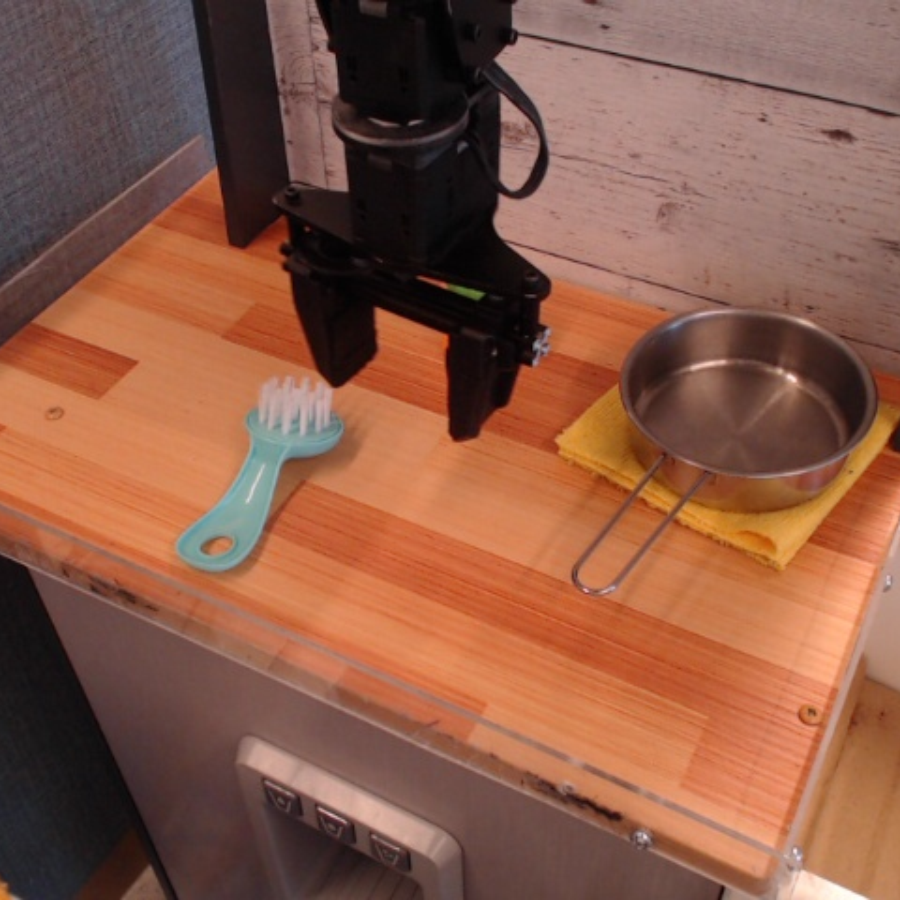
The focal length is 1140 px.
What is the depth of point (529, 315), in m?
0.35
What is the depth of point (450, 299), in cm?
36.8
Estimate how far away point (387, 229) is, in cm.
34.9
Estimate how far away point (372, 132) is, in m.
0.32
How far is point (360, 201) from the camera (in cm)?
34.8
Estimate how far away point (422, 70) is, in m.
0.31
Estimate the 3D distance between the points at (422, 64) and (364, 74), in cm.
1.9
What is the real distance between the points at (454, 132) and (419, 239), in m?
0.04
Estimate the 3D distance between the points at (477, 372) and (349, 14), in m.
0.11
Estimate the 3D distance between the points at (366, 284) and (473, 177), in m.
0.05
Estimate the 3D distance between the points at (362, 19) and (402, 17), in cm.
1.2
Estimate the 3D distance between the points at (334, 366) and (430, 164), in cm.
9.8
